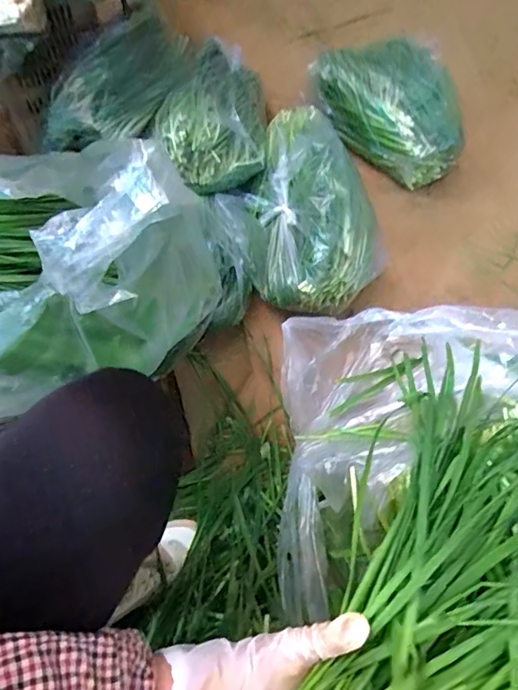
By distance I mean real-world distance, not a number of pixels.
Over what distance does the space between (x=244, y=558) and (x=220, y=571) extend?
0.037 metres

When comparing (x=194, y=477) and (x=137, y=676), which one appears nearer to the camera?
(x=137, y=676)

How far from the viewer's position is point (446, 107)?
0.988 m

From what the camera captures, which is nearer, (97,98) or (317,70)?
(97,98)

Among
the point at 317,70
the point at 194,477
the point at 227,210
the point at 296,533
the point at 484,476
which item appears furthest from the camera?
the point at 317,70

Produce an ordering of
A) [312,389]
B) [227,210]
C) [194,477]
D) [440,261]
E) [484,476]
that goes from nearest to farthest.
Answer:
[484,476]
[312,389]
[194,477]
[227,210]
[440,261]

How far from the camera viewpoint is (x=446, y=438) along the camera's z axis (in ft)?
1.474

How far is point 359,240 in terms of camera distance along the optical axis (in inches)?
33.63

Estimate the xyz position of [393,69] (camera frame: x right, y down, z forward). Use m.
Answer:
(0.284, -0.583, 1.028)

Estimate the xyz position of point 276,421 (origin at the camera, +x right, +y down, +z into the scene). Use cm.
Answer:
(2.9, 12.8, 81.3)

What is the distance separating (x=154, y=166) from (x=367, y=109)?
94.0cm

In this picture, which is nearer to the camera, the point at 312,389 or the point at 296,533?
the point at 296,533

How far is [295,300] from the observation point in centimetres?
85.4

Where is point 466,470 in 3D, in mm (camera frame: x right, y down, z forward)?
(182, 111, 427)

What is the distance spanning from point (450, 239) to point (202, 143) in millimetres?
548

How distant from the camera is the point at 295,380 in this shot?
69.0 centimetres

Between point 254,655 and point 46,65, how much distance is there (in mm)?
1170

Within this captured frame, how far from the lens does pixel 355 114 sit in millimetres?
1086

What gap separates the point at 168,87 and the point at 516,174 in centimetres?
84.7

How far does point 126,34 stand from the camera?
1024 millimetres

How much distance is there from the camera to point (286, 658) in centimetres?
33.8

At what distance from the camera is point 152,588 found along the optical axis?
0.609 meters

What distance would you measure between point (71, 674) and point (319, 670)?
0.161 m
